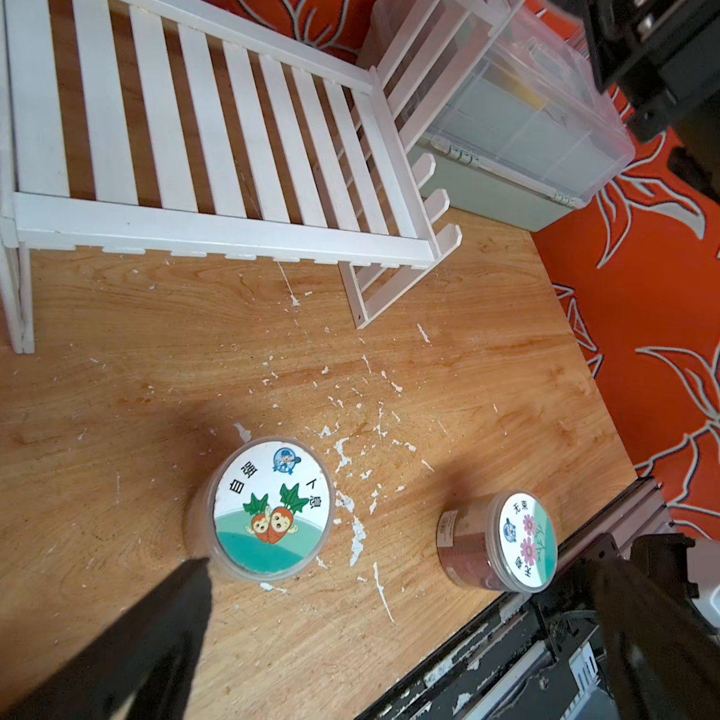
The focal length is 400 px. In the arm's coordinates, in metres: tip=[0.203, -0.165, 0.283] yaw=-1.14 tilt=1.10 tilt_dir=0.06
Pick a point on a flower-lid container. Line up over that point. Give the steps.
Flower-lid container: pixel (524, 539)
Spot straight below the gripper: (180, 586)
Offset right in the image ≈ 0.268 m
Offset up in the image ≈ 0.035 m
Image right, in the arm's axes = (cos(yaw), sin(yaw)) = (cos(-1.14), sin(-1.14)) = (0.418, -0.909)
Image up, in the arm's axes = (-sin(yaw), cos(yaw)) = (0.909, 0.418)
Move = offset right × image right + offset up × image up = 0.268 × (0.418, -0.909) + 0.035 × (0.909, 0.418) = (0.144, -0.229) m
Goal = tip + move = (0.203, -0.165) + (0.144, -0.229) = (0.347, -0.394) m
Distance to move = √(0.144² + (-0.229)²) = 0.271 m
Lined up before moving (within 0.02 m)? 0.271 ≥ 0.02, so no
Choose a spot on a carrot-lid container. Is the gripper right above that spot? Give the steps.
Carrot-lid container: pixel (272, 507)
Spot straight below the gripper: (180, 586)
Offset right in the image ≈ 0.029 m
Offset up in the image ≈ 0.041 m
Image right, in the arm's axes = (cos(yaw), sin(yaw)) = (cos(-1.14), sin(-1.14)) = (0.418, -0.909)
Image up, in the arm's axes = (-sin(yaw), cos(yaw)) = (0.909, 0.418)
Move = offset right × image right + offset up × image up = 0.029 × (0.418, -0.909) + 0.041 × (0.909, 0.418) = (0.049, -0.009) m
Goal = tip + move = (0.203, -0.165) + (0.049, -0.009) = (0.252, -0.174) m
Distance to move = √(0.049² + (-0.009)²) = 0.050 m
Lined up (within 0.02 m)? 0.050 ≥ 0.02, so no
